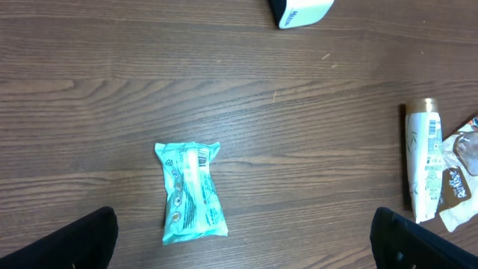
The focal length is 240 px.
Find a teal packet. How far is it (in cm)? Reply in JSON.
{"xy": [195, 221], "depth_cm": 30.5}
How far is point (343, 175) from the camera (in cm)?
40.4
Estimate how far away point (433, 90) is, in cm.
48.4
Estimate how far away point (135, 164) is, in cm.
32.5
